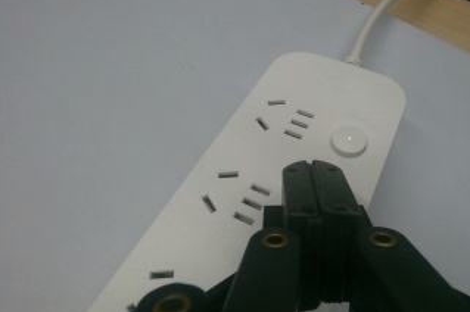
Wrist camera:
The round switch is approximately 14 millimeters in width.
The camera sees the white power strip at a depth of 140 millimeters.
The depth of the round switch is 132 millimeters.
